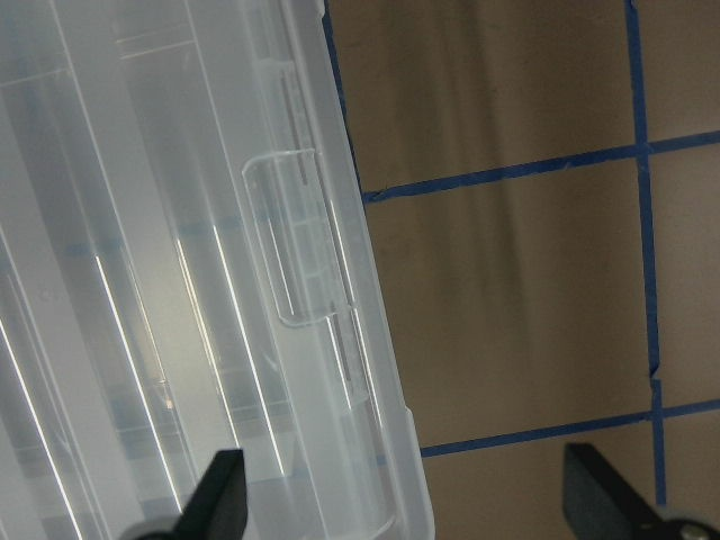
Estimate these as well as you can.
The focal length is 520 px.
How far does point (677, 345) lie from the point of view of this shot?
Answer: 18.2 inches
So how far away from us is point (416, 313) in this picture?
Answer: 17.9 inches
How far off is point (212, 483) from whoever took this picture?
Answer: 4.9 inches
Of point (635, 497) and point (417, 181), which sits deeper in the scene?
Answer: Point (417, 181)
Point (633, 520) or point (404, 81): which one is nearer the camera?
Answer: Point (633, 520)
